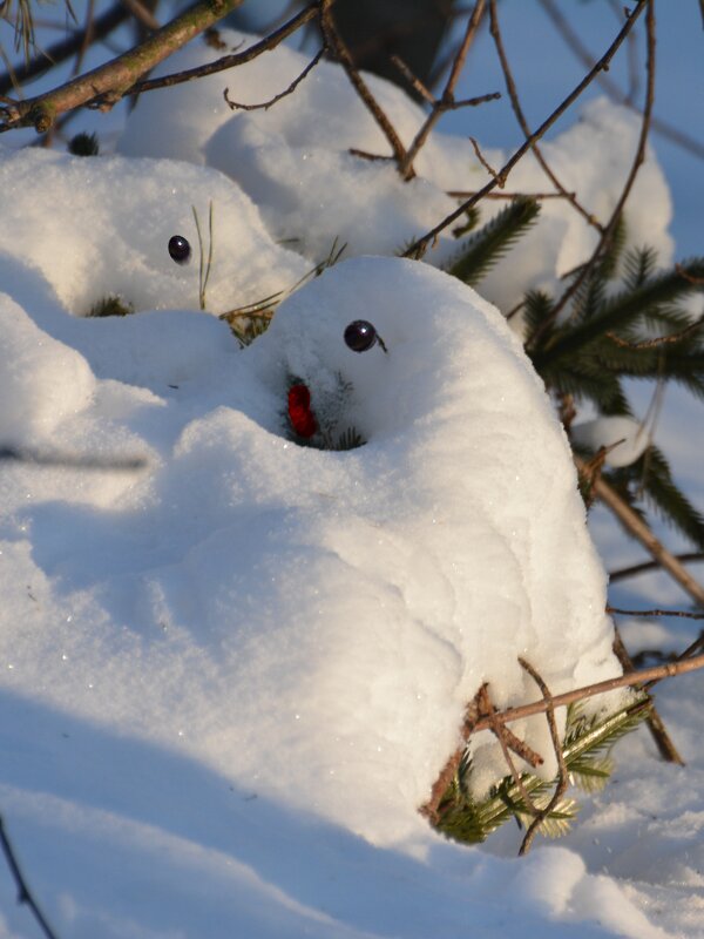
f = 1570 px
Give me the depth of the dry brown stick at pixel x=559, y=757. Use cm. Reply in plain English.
Looking through the camera, the dry brown stick at pixel x=559, y=757 is about 54.5 centimetres away.
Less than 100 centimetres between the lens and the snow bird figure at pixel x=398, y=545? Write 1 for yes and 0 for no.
1
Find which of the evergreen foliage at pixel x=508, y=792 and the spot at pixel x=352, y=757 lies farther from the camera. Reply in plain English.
Looking at the evergreen foliage at pixel x=508, y=792 and the spot at pixel x=352, y=757, the one further back is the evergreen foliage at pixel x=508, y=792.
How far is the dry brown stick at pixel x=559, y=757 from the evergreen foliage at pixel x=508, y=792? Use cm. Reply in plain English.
Measured in 3D, the distance from the dry brown stick at pixel x=559, y=757 to the evergreen foliage at pixel x=508, y=792 is 2.9 centimetres.
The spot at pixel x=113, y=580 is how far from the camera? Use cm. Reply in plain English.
The spot at pixel x=113, y=580 is at a depth of 49.9 centimetres.
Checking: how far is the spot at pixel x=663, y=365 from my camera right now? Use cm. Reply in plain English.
Measured from the camera, the spot at pixel x=663, y=365 is 82.6 centimetres away.
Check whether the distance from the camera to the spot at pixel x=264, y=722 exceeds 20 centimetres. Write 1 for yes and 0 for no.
1
